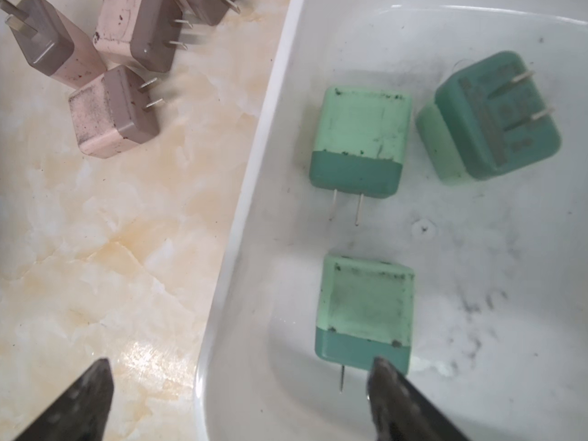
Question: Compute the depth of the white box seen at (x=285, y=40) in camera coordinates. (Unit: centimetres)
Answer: That's 12.0 centimetres.

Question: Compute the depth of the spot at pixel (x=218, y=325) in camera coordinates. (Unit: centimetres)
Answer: That's 12.0 centimetres.

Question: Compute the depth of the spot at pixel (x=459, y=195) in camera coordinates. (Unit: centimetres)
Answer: That's 17.5 centimetres.

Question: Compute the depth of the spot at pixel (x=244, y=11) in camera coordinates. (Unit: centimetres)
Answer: That's 19.1 centimetres.

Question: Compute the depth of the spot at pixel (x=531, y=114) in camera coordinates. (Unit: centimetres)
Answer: That's 12.9 centimetres.

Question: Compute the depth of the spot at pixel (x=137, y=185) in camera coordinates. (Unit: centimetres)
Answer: That's 19.4 centimetres.

